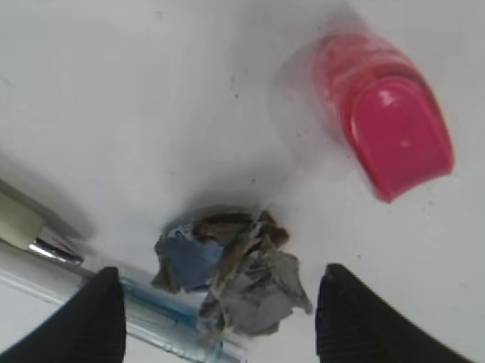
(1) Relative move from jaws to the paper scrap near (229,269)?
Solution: right: 0.3 cm, up: 0.3 cm and back: 0.1 cm
